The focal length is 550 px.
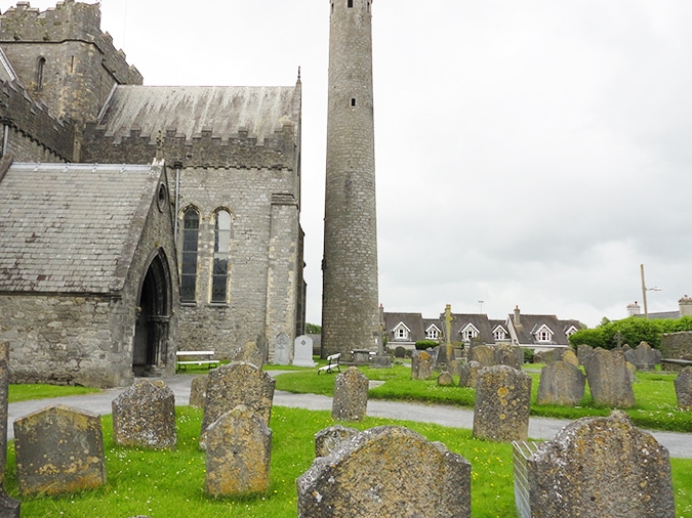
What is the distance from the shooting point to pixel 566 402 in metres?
11.4

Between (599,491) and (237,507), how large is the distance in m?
3.07

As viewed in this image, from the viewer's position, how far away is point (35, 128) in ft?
64.1

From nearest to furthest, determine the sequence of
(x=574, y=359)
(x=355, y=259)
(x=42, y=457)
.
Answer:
(x=42, y=457) < (x=574, y=359) < (x=355, y=259)

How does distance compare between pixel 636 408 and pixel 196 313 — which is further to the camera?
pixel 196 313

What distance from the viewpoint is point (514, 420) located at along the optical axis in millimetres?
7687

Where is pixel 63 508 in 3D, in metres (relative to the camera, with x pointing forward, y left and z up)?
(4.51, 2.37, -2.09)

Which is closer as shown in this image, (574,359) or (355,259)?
(574,359)

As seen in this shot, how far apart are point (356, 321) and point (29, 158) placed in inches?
592

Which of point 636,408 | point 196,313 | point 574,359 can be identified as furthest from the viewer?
point 196,313

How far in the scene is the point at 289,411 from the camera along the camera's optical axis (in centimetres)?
981

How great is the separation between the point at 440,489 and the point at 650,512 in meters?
1.22

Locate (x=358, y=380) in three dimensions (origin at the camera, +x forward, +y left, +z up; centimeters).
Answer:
(887, -19, -196)

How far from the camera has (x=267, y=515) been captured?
463 centimetres

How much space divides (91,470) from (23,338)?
8.75 metres

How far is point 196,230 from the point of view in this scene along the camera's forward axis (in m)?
22.6

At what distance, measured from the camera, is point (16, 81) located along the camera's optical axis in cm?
2115

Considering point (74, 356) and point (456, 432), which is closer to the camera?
point (456, 432)

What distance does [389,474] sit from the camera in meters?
2.81

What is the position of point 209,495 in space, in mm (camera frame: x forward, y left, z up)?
(5080, 1275, -2217)

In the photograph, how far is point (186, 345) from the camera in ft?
71.6

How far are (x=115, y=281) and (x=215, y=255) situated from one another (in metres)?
10.1

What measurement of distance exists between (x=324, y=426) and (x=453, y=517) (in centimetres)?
565
